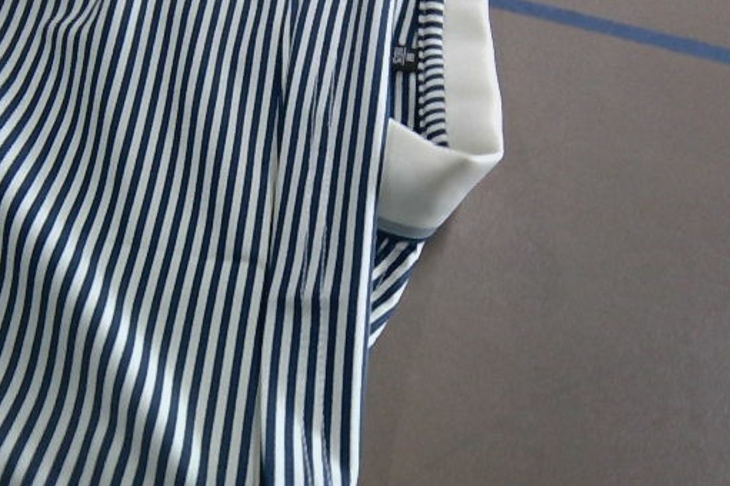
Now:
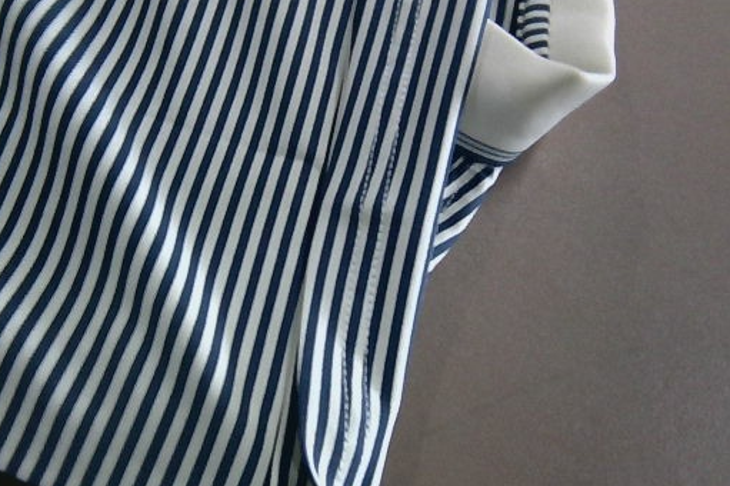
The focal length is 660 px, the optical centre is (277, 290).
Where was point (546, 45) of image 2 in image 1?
[444, 132]
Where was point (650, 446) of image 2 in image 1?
[592, 475]
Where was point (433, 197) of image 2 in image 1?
[362, 281]
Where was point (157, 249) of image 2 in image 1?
[127, 359]
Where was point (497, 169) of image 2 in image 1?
[420, 244]
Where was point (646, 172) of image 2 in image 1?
[552, 227]
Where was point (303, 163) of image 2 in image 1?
[248, 264]
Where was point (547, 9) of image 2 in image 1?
[442, 100]
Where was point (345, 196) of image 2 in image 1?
[287, 289]
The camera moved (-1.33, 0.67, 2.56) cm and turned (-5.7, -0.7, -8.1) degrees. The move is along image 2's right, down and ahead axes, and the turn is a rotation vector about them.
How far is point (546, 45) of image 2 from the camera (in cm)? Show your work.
Match in image 1: (444, 132)
Lens distortion: small
Corrected for the turn = (444, 132) rotated by (5.7, 0.7, 8.1) degrees = (483, 87)
Parallax in x = 483 - 546 = -63 px
Pixels from centre = 483 - 277 = 206 px
Depth = (focal length * move right - pixels from centre * move ahead) / parallax = (660 * (-1.33) - 206 * 2.56) / (-63) = (-877.8 - 527.36) / (-63) = -1405.16 / (-63) = 22.3 cm
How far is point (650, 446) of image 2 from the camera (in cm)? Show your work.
Match in image 1: (592, 475)
Lens distortion: small
Corrected for the turn = (592, 475) rotated by (5.7, 0.7, 8.1) degrees = (570, 449)
Parallax in x = 570 - 650 = -80 px
Pixels from centre = 570 - 277 = 293 px
Depth = (focal length * move right - pixels from centre * move ahead) / parallax = (660 * (-1.33) - 293 * 2.56) / (-80) = (-877.8 - 750.08) / (-80) = -1627.88 / (-80) = 20.3 cm
